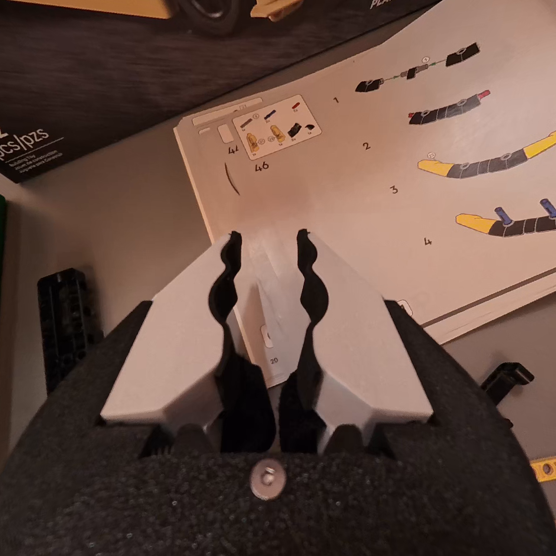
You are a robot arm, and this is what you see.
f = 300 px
Estimate how far from the lens the open instruction booklet at (399, 161) is. [cm] Use a full sentence.
From the viewpoint of this photo, the open instruction booklet at (399, 161) is 19.3 centimeters away.
Depth of point (414, 159) minus depth of the dark set box at (109, 11)? [cm] Use a full sentence.
From the viewpoint, point (414, 159) is farther than the dark set box at (109, 11) by approximately 4.3 centimeters.
Point (119, 65) closer than 30 centimeters to the lens? True or false?
true
What depth would a depth sensor at the camera report for the black beam at (65, 323)? [cm] Use a full sentence.
The depth of the black beam at (65, 323) is 16.8 centimeters.
Assess if point (468, 405) is at a larger distance from the camera than point (176, 539). True or false?
true
